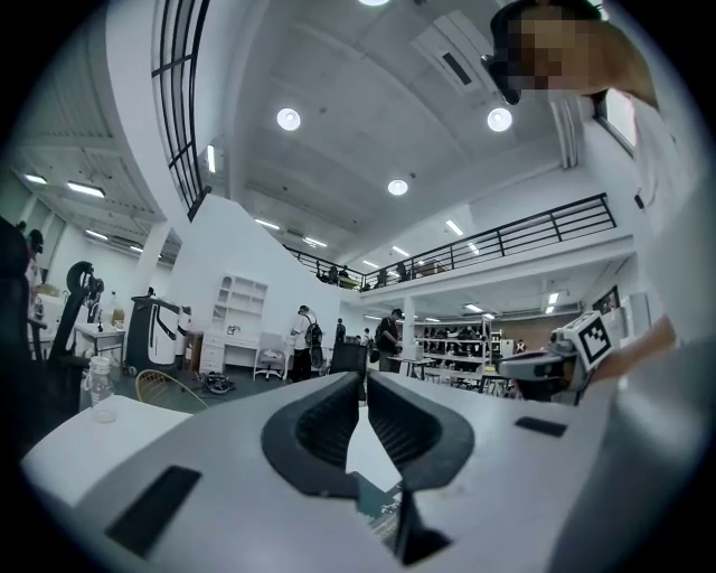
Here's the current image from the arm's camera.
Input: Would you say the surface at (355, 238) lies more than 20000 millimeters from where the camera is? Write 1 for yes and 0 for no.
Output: 0
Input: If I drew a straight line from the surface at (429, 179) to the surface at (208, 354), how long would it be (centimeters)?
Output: approx 713 centimeters
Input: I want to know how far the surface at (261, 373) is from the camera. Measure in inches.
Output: About 121 inches from the camera.
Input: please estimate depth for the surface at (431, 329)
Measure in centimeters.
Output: That's 492 centimeters.
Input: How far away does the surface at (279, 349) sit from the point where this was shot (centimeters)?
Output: It's roughly 343 centimeters from the lens.
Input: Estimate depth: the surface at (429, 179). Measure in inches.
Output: Its depth is about 183 inches.
